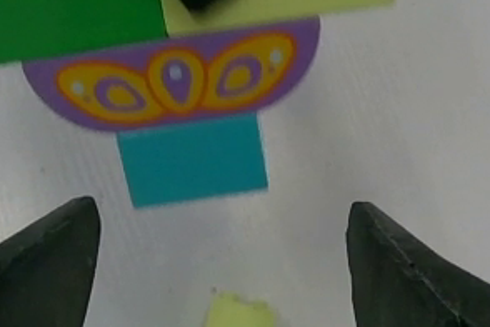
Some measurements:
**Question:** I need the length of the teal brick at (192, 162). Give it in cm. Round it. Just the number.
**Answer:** 3

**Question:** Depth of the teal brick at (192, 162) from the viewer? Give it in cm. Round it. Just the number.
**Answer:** 15

